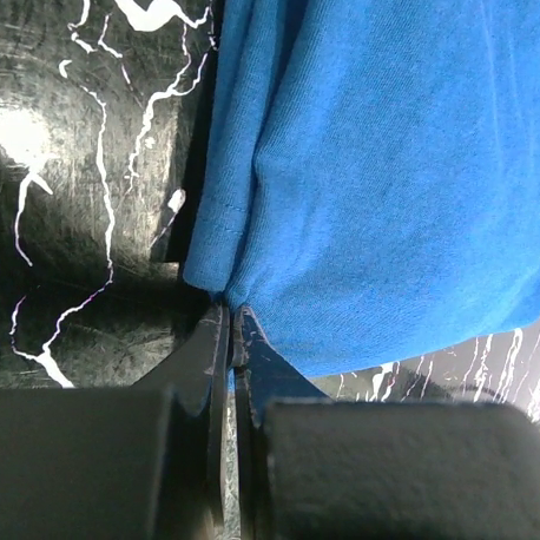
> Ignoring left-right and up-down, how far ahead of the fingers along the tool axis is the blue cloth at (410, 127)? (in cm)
5.3 centimetres
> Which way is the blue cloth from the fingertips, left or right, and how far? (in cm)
6.0 centimetres to the right
